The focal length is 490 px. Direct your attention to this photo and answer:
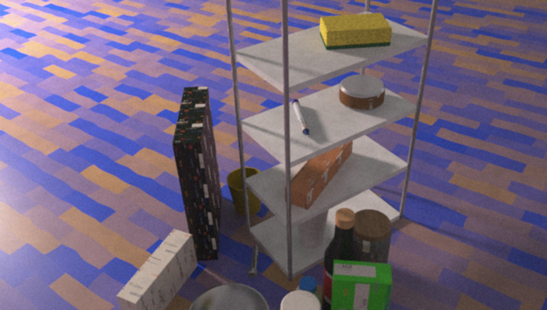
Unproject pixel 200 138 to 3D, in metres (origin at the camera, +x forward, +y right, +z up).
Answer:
(0.837, -0.125, 0.028)

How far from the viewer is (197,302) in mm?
879

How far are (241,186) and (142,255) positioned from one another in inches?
10.30

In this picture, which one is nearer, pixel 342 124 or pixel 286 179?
pixel 286 179

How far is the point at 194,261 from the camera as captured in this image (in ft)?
3.20

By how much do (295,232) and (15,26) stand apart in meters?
1.70

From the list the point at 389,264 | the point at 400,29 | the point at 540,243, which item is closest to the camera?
the point at 389,264

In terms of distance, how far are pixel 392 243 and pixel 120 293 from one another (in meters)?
0.54

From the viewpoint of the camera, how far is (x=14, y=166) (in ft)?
4.21

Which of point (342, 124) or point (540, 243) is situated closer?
point (342, 124)

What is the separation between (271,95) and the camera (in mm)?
1535

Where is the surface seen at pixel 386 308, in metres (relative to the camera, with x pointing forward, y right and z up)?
(0.772, 0.177, -0.240)

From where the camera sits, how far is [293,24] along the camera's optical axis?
199.4cm

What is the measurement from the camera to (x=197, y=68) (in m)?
1.71

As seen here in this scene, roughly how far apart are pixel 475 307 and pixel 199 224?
0.53 m

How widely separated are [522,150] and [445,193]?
0.29 meters

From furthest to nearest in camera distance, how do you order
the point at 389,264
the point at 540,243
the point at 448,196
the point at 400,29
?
the point at 448,196 > the point at 540,243 > the point at 400,29 > the point at 389,264

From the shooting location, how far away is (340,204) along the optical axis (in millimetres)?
1107

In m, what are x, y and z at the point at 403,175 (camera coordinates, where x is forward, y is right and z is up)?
(1.200, 0.317, -0.050)

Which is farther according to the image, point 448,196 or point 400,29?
point 448,196

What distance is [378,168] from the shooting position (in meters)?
0.99

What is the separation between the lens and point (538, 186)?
1149mm

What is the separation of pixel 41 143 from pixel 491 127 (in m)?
1.24
